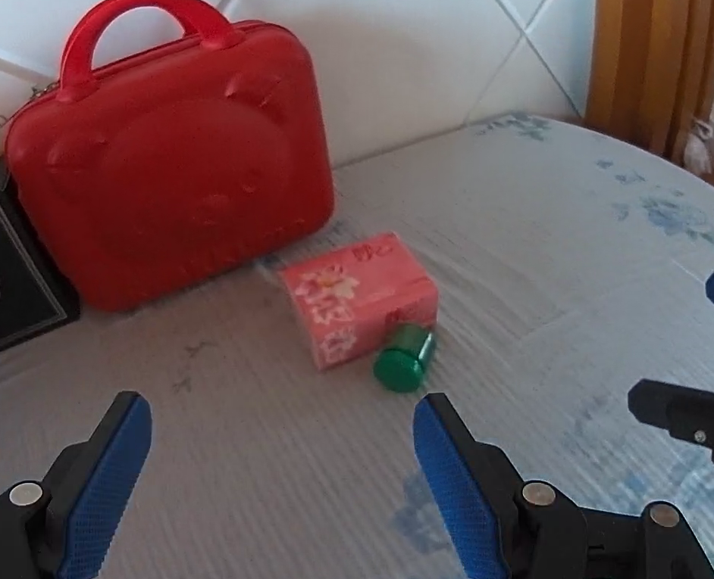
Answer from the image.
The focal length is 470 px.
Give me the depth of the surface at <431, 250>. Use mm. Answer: 497
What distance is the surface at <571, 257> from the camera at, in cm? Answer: 47.7
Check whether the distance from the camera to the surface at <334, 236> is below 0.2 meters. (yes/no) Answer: no
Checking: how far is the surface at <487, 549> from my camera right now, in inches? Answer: 2.9
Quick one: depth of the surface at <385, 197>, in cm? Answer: 57.3
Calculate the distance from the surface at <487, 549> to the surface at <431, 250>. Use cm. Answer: 43.6
